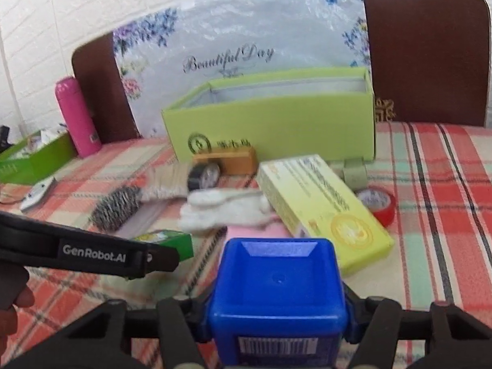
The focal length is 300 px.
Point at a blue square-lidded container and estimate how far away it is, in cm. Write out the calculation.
Pixel: (277, 289)
Edge pixels: (208, 302), (345, 302)
Size in the image = 345 - 208 = 137 px
Real size ≈ 4.7 cm
Distance from the camera = focal length × real size / size in the image = 300 × 4.7 / 137 = 10.3 cm
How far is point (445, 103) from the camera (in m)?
0.419
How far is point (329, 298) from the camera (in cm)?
10.1
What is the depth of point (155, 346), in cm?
18.8
